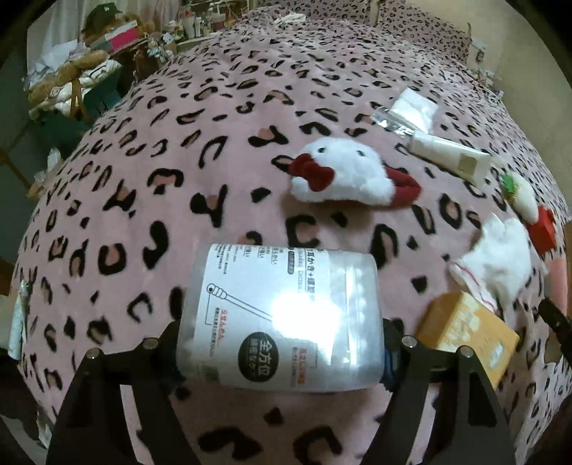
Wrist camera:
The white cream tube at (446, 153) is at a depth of 17.9 cm.
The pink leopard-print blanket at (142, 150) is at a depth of 20.5 cm.
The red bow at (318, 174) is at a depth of 13.7 cm.
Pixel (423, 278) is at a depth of 14.9 cm.
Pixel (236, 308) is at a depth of 7.6 cm.
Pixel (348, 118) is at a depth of 22.7 cm.
